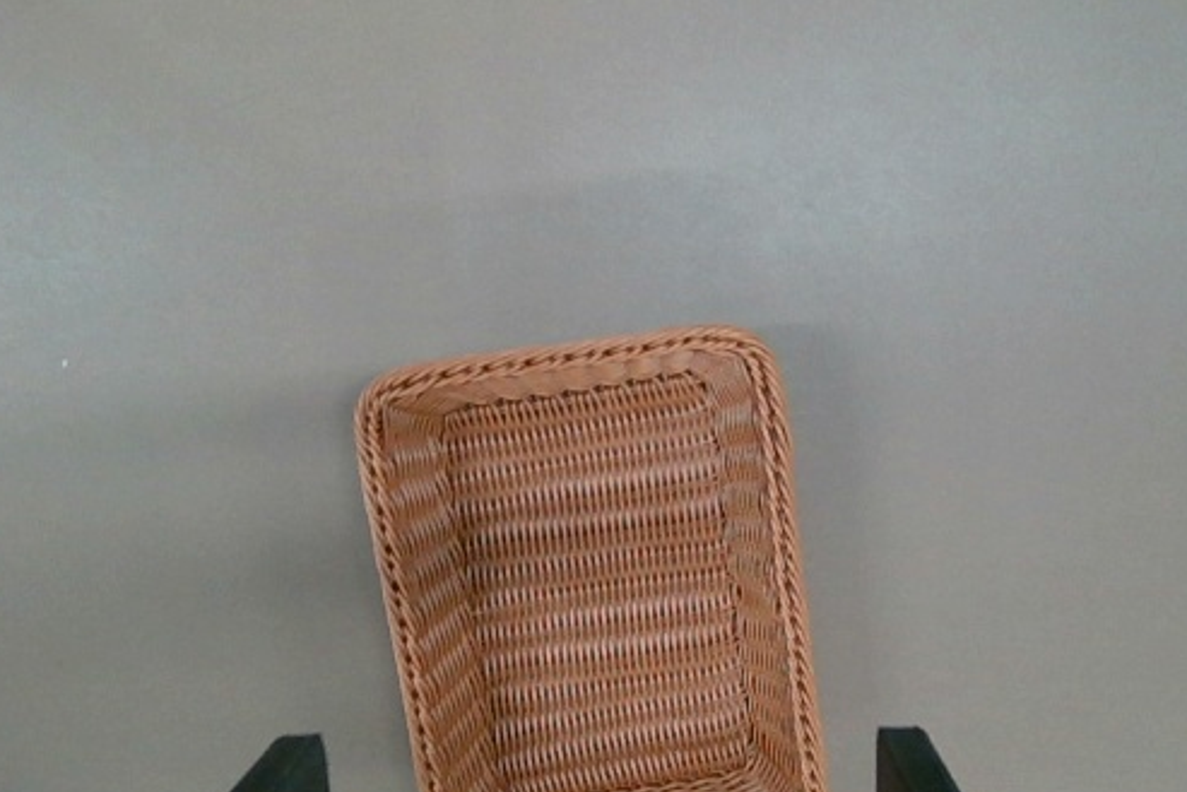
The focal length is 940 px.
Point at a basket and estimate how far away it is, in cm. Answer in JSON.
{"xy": [581, 501], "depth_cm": 58.9}
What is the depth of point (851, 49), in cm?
55.6
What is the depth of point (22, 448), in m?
0.582
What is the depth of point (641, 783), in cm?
60.9
